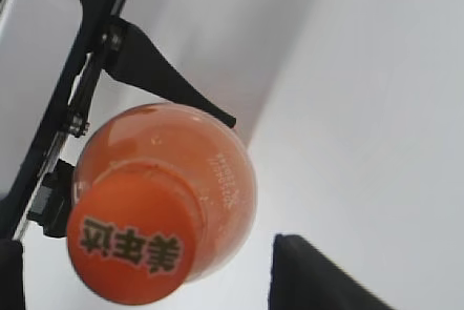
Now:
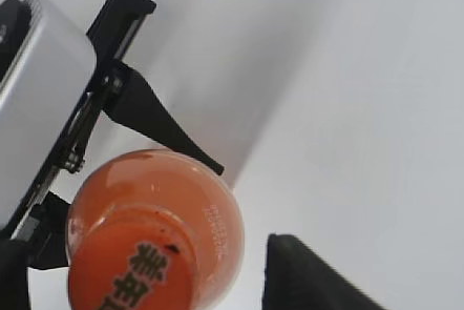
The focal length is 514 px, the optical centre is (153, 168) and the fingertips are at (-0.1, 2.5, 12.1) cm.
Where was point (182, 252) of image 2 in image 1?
[184, 205]
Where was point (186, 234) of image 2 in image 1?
[189, 186]
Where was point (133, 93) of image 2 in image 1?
[133, 48]
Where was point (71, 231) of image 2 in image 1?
[77, 195]
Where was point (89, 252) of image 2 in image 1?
[89, 212]
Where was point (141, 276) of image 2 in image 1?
[142, 232]
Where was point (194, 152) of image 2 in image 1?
[204, 107]
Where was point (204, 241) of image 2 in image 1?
[210, 191]
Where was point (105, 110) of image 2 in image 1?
[105, 69]
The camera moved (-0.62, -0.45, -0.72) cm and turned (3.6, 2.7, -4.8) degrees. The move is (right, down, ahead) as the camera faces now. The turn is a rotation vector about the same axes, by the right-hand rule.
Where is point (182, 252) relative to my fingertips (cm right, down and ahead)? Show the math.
In image 1: (184, 205)
Lens distortion: small
Without the rotation = (184, 205) rotated by (-3.6, -2.7, 4.8) degrees = (155, 239)
Shift in x = 155 - 182 = -27 px
Pixels from centre = 155 - 153 = 2 px
Depth = (focal length * move right - pixels from centre * move ahead) / shift = (514 * (-0.62) - 2 * (-0.72)) / (-27) = (-318.68 - (-1.44)) / (-27) = -317.24 / (-27) = 11.7 cm
Right of the camera = (x - centre x) * depth / focal length = (182 - 153) * 11.7 / 514 = 0.7 cm
Down from the camera = (y - centre y) * depth / focal length = (252 - 168) * 11.7 / 514 = 1.9 cm
Offset = (right, down, depth) - fingertips = (0.7, 1.9, 11.7) - (-0.1, 2.5, 12.1) = (0.8, -0.6, -0.4) cm
Would the fingertips close on that exact spot? yes
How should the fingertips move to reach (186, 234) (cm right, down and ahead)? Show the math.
In image 1: (189, 186)
Lens distortion: small
Without the rotation = (189, 186) rotated by (-3.6, -2.7, 4.8) degrees = (162, 220)
Shift in x = 162 - 186 = -24 px
Pixels from centre = 162 - 153 = 9 px
Depth = (focal length * move right - pixels from centre * move ahead) / shift = (514 * (-0.62) - 9 * (-0.72)) / (-24) = (-318.68 - (-6.48)) / (-24) = -312.2 / (-24) = 13.0 cm
Right of the camera = (x - centre x) * depth / focal length = (186 - 153) * 13.0 / 514 = 0.8 cm
Down from the camera = (y - centre y) * depth / focal length = (234 - 168) * 13.0 / 514 = 1.7 cm
Offset = (right, down, depth) - fingertips = (0.8, 1.7, 13.0) - (-0.1, 2.5, 12.1) = (0.9, -0.8, 0.9) cm
Would the fingertips close on that exact spot? maybe
